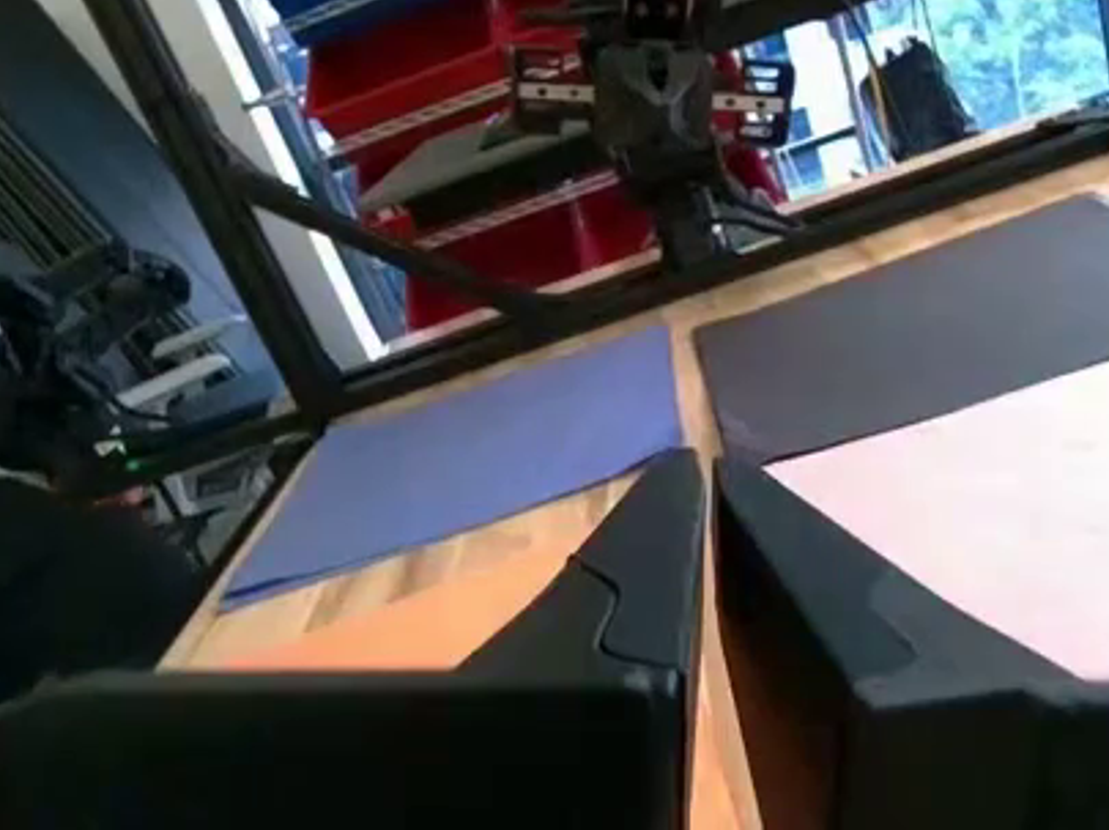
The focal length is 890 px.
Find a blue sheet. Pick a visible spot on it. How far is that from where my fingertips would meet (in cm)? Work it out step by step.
Where the fingertips would meet: at (713, 490), depth ≈ 10.9 cm
Blue sheet: at (414, 475), depth ≈ 60.5 cm
Ahead = object depth - fingertip depth = 60.5 - 10.9 = 49.6 cm
Right of the fingertips ≈ -15.6 cm
Down from the fingertips ≈ 7.4 cm
Distance = sqrt(ahead^2 + right^2 + down^2) = sqrt(49.6^2 + (-15.6)^2 + 7.4^2) = 52.5 cm
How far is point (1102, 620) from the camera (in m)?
0.30
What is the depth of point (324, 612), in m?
0.47
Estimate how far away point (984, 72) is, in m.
2.81
